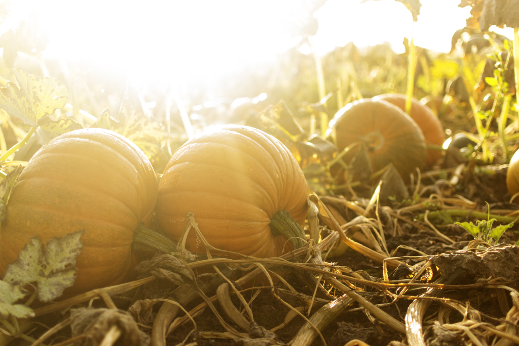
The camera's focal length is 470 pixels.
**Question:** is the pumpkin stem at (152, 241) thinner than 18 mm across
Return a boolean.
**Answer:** false

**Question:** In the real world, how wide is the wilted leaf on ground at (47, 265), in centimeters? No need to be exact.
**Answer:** It's about 12 cm across.

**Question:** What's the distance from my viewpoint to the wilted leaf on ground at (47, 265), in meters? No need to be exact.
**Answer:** About 0.65 m.

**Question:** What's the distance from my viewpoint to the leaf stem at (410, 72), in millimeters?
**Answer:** Roughly 1573 mm.

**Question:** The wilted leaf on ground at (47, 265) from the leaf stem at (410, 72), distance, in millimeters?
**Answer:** Approximately 1309 mm.

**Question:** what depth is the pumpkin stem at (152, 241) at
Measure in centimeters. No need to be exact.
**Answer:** Estimated at 75 cm.

